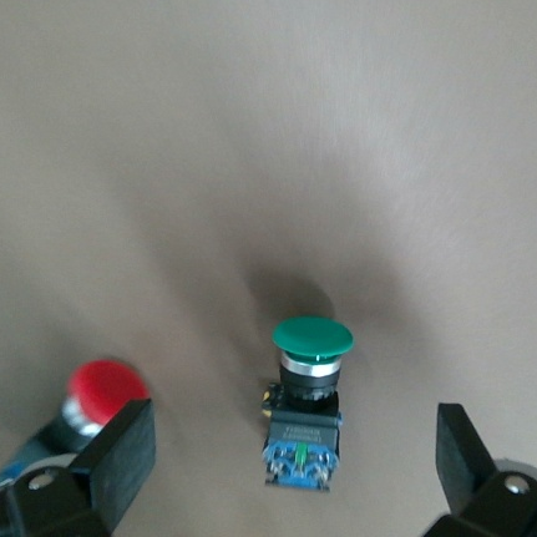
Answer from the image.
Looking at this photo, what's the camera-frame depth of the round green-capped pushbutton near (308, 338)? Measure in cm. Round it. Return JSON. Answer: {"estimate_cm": 23}
